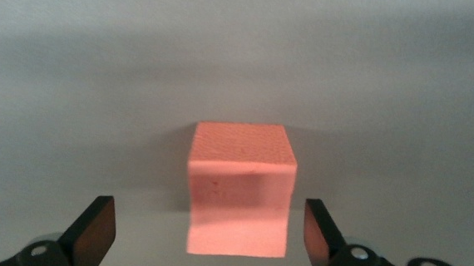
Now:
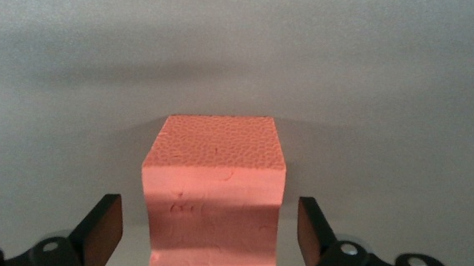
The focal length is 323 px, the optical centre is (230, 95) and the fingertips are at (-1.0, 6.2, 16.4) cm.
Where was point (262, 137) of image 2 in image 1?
[276, 141]
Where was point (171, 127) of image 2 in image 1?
[204, 131]
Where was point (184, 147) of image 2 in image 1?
[217, 147]
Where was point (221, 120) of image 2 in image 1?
[242, 126]
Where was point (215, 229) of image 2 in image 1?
[241, 210]
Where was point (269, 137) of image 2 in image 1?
[282, 141]
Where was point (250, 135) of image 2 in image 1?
[267, 138]
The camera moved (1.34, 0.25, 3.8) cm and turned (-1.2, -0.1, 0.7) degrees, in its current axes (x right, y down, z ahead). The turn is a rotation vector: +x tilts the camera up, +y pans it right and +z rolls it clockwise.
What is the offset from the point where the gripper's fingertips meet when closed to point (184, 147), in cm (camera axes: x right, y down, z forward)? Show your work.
In image 1: (217, 147)
Lens distortion: small
Without the rotation = (217, 147) rotated by (1.2, 0.1, -0.7) degrees = (218, 140)
Shift in x = 218 - 184 = 34 px
Pixels from centre = 218 - 230 = -12 px
Depth = (focal length × move right - pixels from centre × move ahead) / shift = (323 × 1.34 - (-12) × 3.8) / 34 = (432.82 - (-45.6)) / 34 = 478.42 / 34 = 14.1 cm
Right of the camera = (x - centre x) × depth / focal length = (184 - 230) × 14.1 / 323 = -2.0 cm
Down from the camera = (y - centre y) × depth / focal length = (147 - 95) × 14.1 / 323 = 2.3 cm
Offset = (right, down, depth) - fingertips = (-2.0, 2.3, 14.1) - (-1.0, 6.2, 16.4) = (-1.0, -3.9, -2.3) cm
Is that point where the fingertips would close? no
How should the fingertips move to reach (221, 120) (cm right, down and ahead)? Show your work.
In image 1: (242, 126)
Lens distortion: small
Without the rotation = (242, 126) rotated by (1.2, 0.1, -0.7) degrees = (243, 119)
Shift in x = 243 - 221 = 22 px
Pixels from centre = 243 - 230 = 13 px
Depth = (focal length × move right - pixels from centre × move ahead) / shift = (323 × 1.34 - 13 × 3.8) / 22 = (432.82 - 49.4) / 22 = 383.42 / 22 = 17.4 cm
Right of the camera = (x - centre x) × depth / focal length = (221 - 230) × 17.4 / 323 = -0.5 cm
Down from the camera = (y - centre y) × depth / focal length = (120 - 95) × 17.4 / 323 = 1.3 cm
Offset = (right, down, depth) - fingertips = (-0.5, 1.3, 17.4) - (-1.0, 6.2, 16.4) = (0.5, -4.9, 1.0) cm
Is that point where the fingertips would close? no
